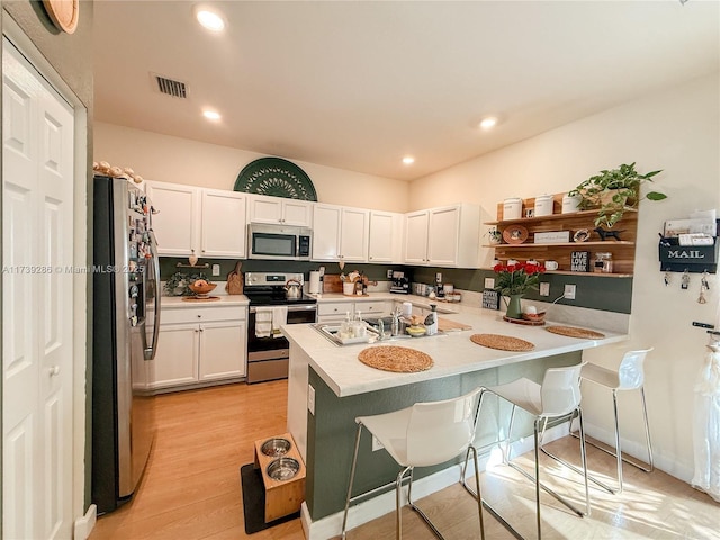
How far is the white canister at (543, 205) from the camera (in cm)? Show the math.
Endpoints: (543, 195), (543, 216)
Physical size ≈ 19.7 cm
Size in pixels = 216 − 195 = 21 px
Focal length ≈ 290 px
Depth = focal length × physical size / size in pixels = 290 × 19.7 / 21 = 272.0 cm
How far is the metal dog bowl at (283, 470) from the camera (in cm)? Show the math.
Endpoints: (266, 468), (300, 468)
Physical size ≈ 19.6 cm
Size in pixels = 300 − 266 = 34 px
Depth = focal length × physical size / size in pixels = 290 × 19.6 / 34 = 167.2 cm
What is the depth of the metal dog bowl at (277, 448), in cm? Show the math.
Endpoints: (260, 448), (291, 445)
Physical size ≈ 20.4 cm
Size in pixels = √((291 − 260)² + (448 − 445)²) = 31 px
Depth = focal length × physical size / size in pixels = 290 × 20.4 / 31 = 190.8 cm
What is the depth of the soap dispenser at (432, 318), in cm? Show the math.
Endpoints: (430, 304), (431, 335)
Physical size ≈ 21.7 cm
Size in pixels = √((431 − 430)² + (335 − 304)²) = 31 px
Depth = focal length × physical size / size in pixels = 290 × 21.7 / 31 = 203.0 cm
